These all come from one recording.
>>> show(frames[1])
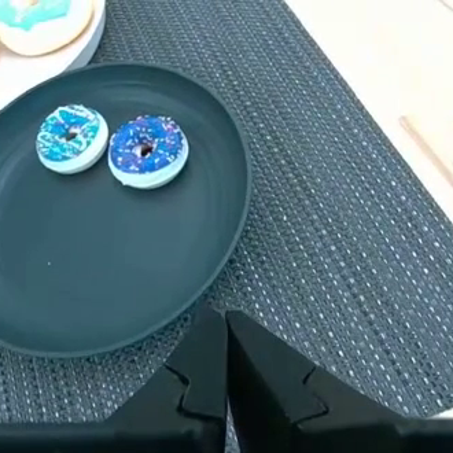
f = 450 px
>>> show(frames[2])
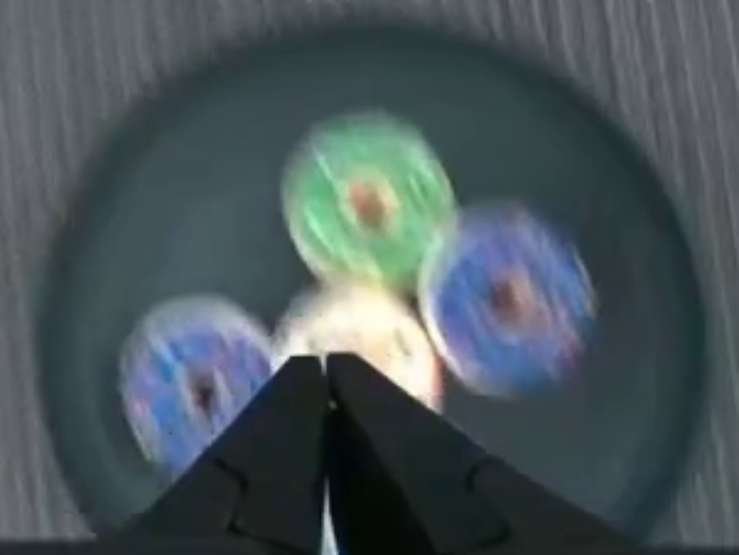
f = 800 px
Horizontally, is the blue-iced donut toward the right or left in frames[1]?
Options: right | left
left
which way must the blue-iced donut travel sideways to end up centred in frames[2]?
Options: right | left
left
